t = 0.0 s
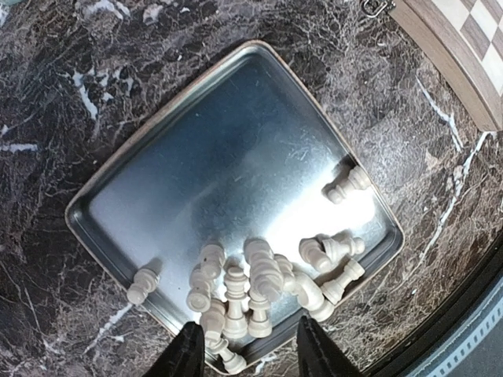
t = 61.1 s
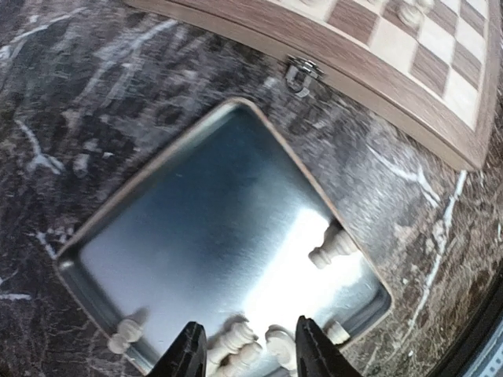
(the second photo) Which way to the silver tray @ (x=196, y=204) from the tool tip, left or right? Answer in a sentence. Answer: Horizontally, the silver tray @ (x=196, y=204) is offset from the gripper to the left.
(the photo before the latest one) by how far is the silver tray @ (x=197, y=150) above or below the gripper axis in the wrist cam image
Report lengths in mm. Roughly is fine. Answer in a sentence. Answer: To line the gripper up with the silver tray @ (x=197, y=150) in its own frame, it must move 44mm up.
